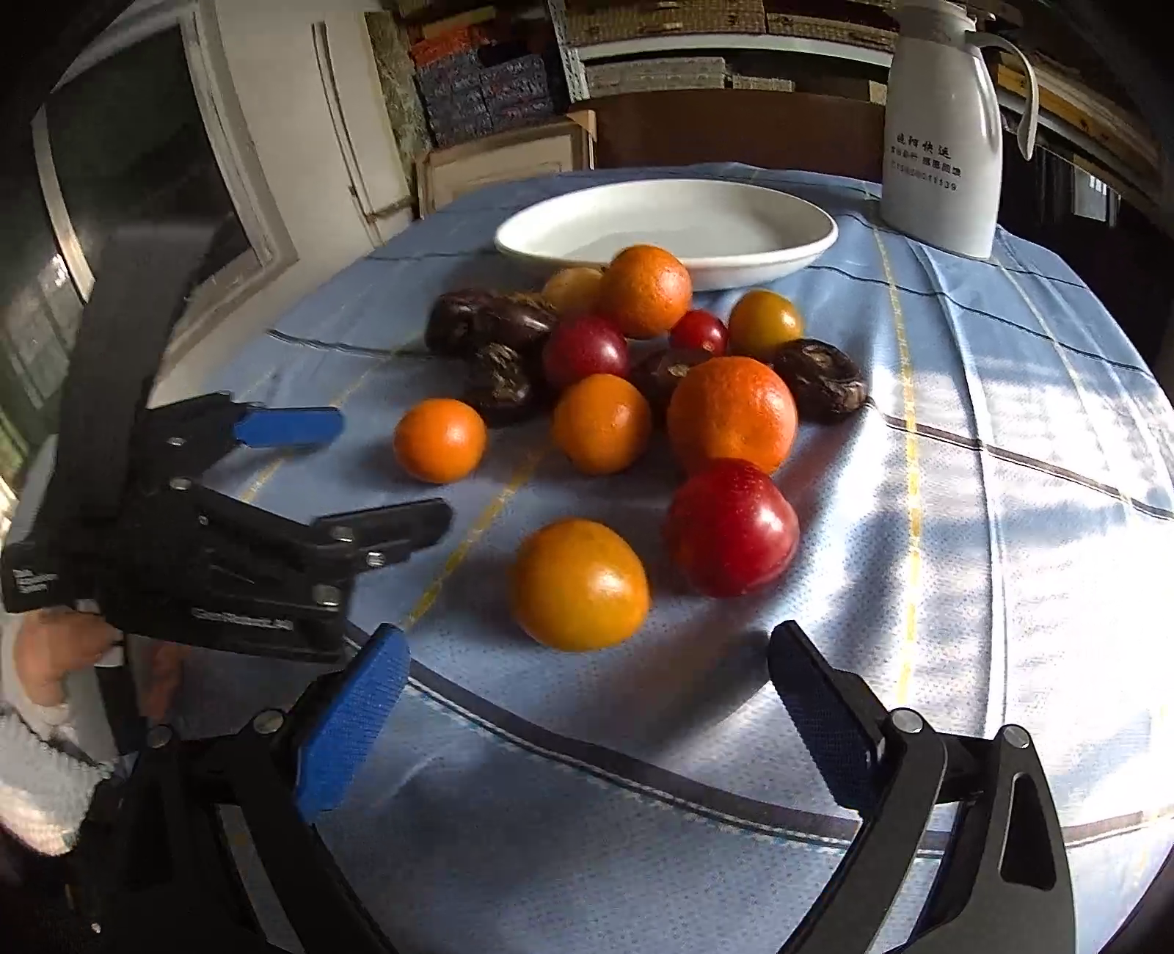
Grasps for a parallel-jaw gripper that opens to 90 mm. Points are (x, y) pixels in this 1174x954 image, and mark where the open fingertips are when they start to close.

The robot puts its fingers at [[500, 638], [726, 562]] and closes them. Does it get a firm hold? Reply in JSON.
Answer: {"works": false, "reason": "blocked"}

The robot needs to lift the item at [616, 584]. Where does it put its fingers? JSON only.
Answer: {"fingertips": [[564, 722], [591, 508]]}

